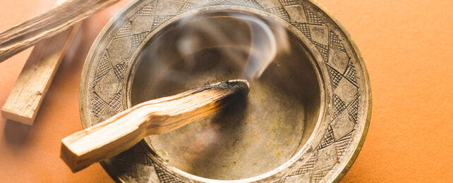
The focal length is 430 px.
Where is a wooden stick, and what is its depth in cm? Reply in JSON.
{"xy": [147, 122], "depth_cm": 18.6}
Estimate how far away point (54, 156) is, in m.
0.26
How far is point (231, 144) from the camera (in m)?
0.24
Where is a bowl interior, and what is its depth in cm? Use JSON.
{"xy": [245, 119], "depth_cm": 25.1}
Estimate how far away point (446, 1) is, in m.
0.29
